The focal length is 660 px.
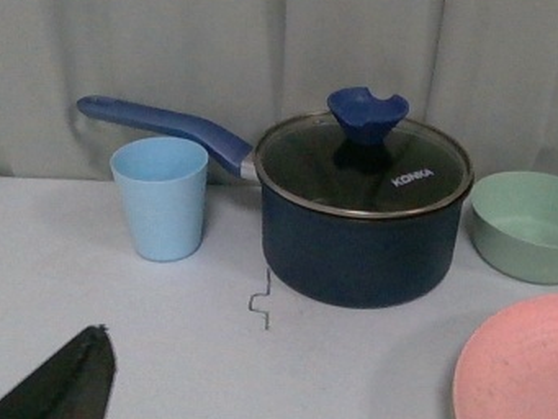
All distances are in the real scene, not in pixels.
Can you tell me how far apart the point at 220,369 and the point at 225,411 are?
0.123 feet

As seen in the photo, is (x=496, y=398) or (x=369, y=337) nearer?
(x=496, y=398)

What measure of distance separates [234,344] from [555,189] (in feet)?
1.078

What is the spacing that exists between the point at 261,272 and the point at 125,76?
20.5cm

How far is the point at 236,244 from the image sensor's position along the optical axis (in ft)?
1.858

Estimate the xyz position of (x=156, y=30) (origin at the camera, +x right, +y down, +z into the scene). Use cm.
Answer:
(-10.1, -14.8, 53.5)

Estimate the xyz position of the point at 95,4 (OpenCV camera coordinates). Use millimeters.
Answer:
(-150, -169, 532)

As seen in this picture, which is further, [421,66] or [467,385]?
[421,66]

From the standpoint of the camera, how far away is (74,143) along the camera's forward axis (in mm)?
610

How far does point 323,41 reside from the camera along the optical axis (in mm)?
538

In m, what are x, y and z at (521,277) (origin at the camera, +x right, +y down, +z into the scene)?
(0.197, 0.055, 0.529)

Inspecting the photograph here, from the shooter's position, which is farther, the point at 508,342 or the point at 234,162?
the point at 234,162

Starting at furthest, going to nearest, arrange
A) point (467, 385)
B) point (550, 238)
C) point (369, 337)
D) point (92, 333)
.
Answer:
point (550, 238) > point (369, 337) > point (467, 385) > point (92, 333)

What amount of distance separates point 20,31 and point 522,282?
45.9cm

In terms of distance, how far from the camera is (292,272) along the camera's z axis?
1.659 ft

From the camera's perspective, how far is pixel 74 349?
0.300 ft

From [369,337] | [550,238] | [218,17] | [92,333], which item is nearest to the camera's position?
[92,333]

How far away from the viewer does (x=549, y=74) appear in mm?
546

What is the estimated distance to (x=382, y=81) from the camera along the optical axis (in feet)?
1.842

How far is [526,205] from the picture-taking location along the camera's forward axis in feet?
1.966

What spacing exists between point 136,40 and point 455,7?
0.260 meters

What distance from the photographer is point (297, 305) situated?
0.502m

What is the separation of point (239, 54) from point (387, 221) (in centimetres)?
20.3
